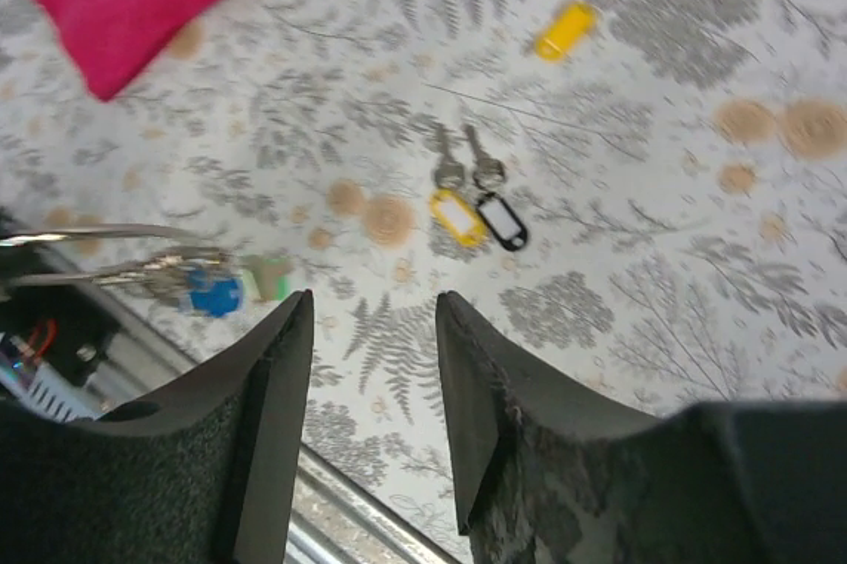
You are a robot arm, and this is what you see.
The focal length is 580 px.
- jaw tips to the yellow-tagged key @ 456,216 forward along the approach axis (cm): 19.9
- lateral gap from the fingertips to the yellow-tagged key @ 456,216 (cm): right: 5.7
